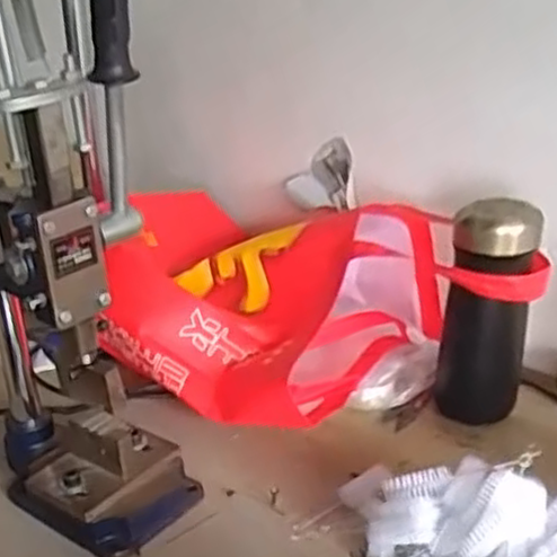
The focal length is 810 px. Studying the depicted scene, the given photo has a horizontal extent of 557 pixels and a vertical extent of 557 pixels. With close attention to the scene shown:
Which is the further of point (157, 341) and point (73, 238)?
point (157, 341)

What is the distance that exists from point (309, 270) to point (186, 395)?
0.176 meters

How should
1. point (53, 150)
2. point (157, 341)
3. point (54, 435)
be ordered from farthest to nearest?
point (157, 341), point (54, 435), point (53, 150)

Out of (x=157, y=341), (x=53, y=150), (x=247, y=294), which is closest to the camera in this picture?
(x=53, y=150)

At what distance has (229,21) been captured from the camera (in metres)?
1.202

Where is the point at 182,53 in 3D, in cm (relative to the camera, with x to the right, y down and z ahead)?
(-14.5, -32.6, 124.1)

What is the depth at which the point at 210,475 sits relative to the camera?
2.431 ft

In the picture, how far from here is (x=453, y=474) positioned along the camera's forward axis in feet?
2.083

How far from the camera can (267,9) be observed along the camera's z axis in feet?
3.934

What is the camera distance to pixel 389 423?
82.4 cm

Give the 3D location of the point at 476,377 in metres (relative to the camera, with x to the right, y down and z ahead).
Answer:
(0.185, 0.096, 0.795)

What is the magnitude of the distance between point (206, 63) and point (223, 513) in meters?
0.777

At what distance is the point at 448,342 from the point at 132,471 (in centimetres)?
33.7

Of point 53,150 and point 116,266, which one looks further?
point 116,266

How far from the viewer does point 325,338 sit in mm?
918

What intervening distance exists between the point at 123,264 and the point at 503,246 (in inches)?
15.66

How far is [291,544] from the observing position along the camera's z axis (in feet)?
2.120

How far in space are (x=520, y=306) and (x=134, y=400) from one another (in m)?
0.394

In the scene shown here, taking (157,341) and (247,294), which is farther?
(247,294)

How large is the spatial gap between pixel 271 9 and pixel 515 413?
2.204 feet

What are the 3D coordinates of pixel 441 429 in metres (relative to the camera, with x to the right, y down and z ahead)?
(0.157, 0.148, 0.804)

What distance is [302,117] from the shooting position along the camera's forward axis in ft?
4.342

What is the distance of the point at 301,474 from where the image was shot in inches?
29.05
